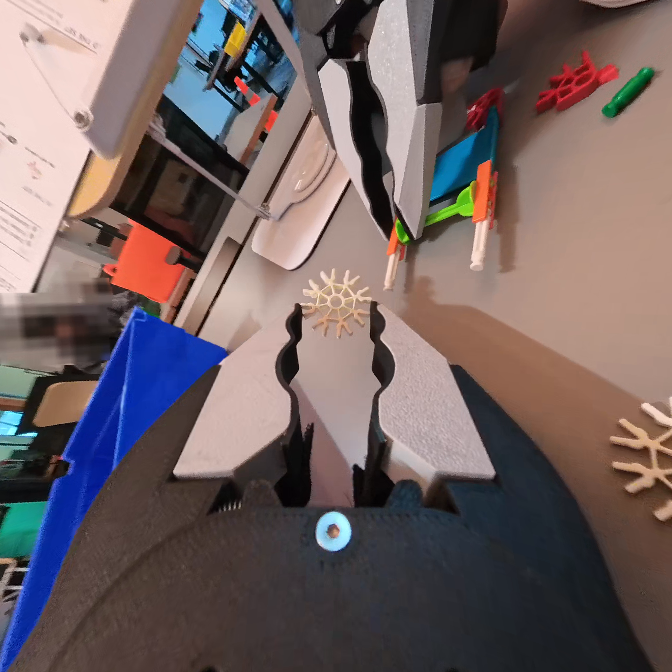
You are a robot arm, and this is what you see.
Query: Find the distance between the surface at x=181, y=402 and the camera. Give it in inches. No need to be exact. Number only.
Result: 3
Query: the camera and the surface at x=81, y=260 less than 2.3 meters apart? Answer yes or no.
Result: no
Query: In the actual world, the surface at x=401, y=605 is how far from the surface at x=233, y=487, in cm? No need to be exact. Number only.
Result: 4
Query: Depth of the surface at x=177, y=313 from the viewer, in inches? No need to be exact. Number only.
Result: 73
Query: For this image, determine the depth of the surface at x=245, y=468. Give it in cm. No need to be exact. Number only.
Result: 6
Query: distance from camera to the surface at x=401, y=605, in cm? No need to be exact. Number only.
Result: 4
